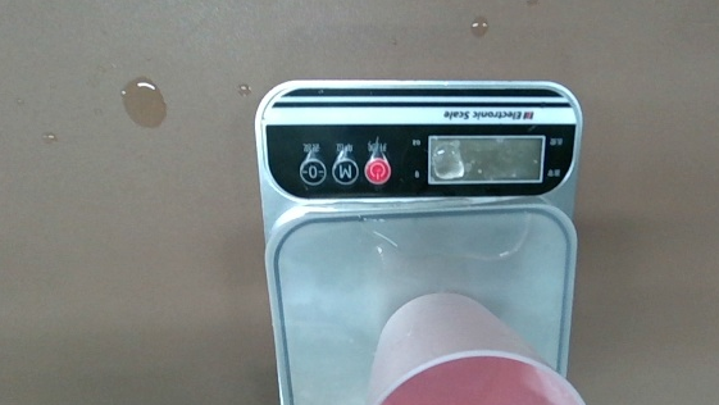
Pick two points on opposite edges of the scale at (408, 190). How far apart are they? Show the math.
True size ~ 14.3 cm
Edges: (268, 277), (573, 277)
Size in the image = 573 - 268 = 305 px
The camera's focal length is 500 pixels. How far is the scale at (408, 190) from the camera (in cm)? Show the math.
Depth = focal length * true size / size in the image = 500 * 14.3 / 305 = 23.4 cm
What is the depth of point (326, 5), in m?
0.22
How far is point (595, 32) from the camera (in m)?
0.23
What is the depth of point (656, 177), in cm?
26.0
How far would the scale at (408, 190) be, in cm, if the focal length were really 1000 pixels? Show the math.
Depth = focal length * true size / size in the image = 1000 * 14.3 / 305 = 46.9 cm
